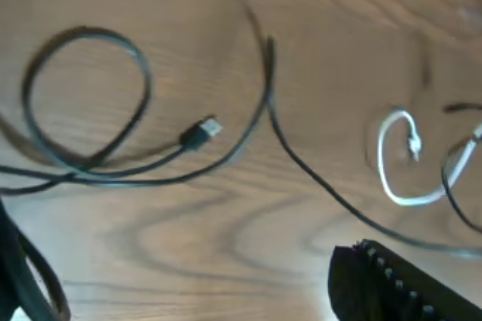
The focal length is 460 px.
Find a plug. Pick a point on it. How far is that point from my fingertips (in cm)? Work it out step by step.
Where the fingertips would meet: pixel (175, 268), depth ~ 9.5 cm
Plug: pixel (207, 127), depth ~ 36.6 cm
Ahead = object depth - fingertip depth = 36.6 - 9.5 = 27.1 cm
Right of the fingertips ~ 2.3 cm
Down from the fingertips ~ -1.6 cm
Total distance = sqrt(ahead**2 + right**2 + down**2) = sqrt(27.1**2 + 2.3**2 + (-1.6)**2) = 27.2 cm
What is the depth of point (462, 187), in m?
0.577
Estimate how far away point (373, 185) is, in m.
0.486
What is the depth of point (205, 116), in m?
0.366
